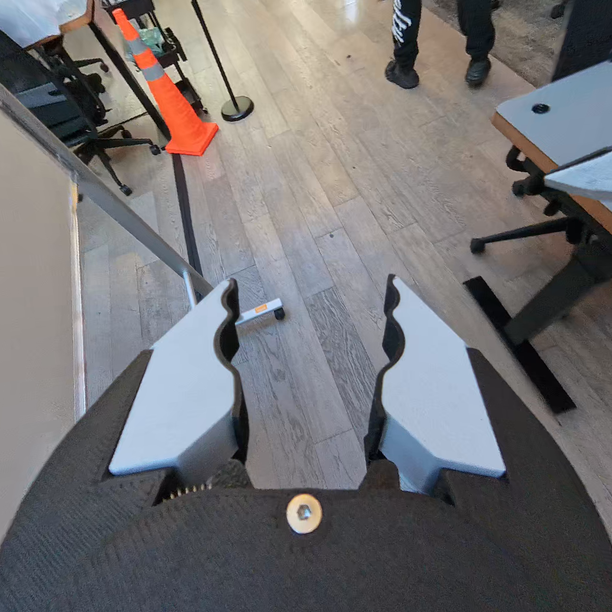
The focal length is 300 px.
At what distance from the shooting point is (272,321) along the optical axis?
4.565 feet

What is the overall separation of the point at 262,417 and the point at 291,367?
228mm

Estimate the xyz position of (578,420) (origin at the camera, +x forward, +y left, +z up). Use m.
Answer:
(0.981, -0.918, -0.387)

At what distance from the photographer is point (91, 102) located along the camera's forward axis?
1714mm

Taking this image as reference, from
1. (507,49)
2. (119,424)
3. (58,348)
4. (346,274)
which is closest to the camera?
(119,424)

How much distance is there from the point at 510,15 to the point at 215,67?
2.17m

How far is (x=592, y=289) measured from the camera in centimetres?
68.4

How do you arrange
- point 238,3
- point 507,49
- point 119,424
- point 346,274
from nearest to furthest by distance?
point 119,424, point 346,274, point 507,49, point 238,3

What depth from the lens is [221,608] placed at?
4.1 centimetres

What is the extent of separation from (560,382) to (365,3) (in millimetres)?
3043

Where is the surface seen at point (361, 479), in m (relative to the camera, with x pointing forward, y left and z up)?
(1.058, -0.199, -0.619)

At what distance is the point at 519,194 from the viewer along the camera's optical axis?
135.8cm

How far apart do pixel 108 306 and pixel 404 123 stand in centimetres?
196.0

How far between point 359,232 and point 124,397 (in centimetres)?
150.1

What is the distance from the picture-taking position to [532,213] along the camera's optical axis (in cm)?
132.5

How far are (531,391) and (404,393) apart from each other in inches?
50.40

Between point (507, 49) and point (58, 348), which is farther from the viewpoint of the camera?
point (507, 49)

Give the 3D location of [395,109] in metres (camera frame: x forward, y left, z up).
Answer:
(1.800, -0.544, 1.190)

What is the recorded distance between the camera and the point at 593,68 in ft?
2.17

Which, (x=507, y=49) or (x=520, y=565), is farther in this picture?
(x=507, y=49)

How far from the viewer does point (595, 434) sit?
95.6cm

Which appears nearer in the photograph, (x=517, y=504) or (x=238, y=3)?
(x=517, y=504)

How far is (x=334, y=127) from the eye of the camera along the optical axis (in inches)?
73.11
